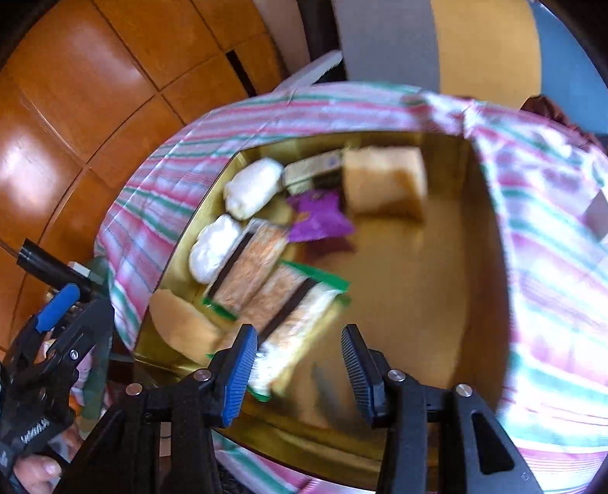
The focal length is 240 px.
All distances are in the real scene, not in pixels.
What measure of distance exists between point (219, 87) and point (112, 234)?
0.808 metres

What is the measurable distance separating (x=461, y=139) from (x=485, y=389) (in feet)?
0.688

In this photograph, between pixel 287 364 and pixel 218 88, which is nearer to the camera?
pixel 287 364

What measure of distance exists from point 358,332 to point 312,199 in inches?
5.57

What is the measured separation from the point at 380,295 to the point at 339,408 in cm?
9.4

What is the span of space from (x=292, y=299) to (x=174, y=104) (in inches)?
37.81

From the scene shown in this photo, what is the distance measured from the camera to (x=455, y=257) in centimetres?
17.3

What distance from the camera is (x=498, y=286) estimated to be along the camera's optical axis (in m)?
0.114

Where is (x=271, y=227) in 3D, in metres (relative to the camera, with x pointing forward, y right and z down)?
(0.228, -0.031, -0.019)

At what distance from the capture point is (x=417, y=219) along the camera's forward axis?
0.673 ft

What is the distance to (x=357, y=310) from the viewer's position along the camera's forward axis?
181 millimetres

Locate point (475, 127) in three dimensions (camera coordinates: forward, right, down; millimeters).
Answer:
(234, 237, -172)

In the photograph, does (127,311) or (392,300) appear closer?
(392,300)

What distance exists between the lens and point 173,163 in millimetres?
492

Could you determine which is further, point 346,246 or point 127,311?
point 127,311

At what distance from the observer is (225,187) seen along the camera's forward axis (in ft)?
0.844

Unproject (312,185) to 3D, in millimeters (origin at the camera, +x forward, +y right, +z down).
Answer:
(244, 9, -65)

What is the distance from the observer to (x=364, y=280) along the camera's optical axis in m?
0.193

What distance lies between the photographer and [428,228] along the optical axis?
0.196 meters

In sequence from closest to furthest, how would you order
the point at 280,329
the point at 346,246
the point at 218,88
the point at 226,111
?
the point at 280,329, the point at 346,246, the point at 226,111, the point at 218,88

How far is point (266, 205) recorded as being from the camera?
0.906 feet

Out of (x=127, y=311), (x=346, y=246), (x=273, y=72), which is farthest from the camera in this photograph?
(x=273, y=72)

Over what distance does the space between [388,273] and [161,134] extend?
93.5cm
